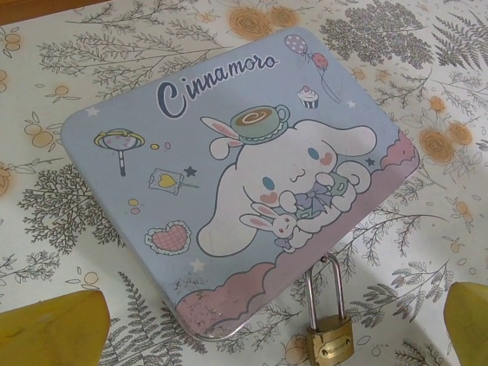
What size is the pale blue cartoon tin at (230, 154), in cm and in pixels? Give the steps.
Physical size ≈ 12.7 cm
Edges: (165, 77), (317, 258)
Size in the image = √((317 − 165)² + (258 − 77)²) = 236 px
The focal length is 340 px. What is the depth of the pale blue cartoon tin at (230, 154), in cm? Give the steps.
Depth = focal length × physical size ÷ size in the image = 340 × 12.7 ÷ 236 = 18.3 cm
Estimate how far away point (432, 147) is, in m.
0.330
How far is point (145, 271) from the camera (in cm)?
14.8
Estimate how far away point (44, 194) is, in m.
0.214
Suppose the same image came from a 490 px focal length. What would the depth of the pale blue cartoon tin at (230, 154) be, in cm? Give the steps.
Depth = focal length × physical size ÷ size in the image = 490 × 12.7 ÷ 236 = 26.4 cm
